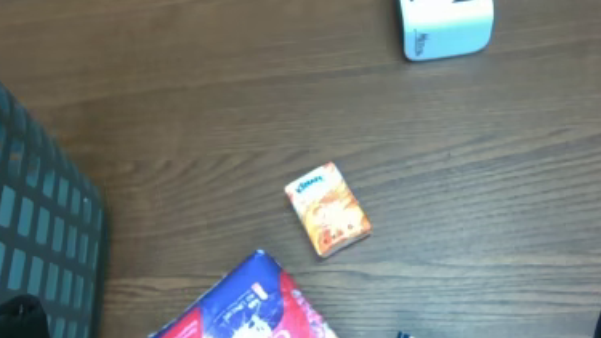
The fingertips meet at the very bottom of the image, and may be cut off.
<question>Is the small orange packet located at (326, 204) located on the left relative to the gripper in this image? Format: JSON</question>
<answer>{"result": false}</answer>
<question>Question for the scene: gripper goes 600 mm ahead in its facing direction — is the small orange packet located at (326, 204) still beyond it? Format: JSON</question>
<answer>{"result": false}</answer>
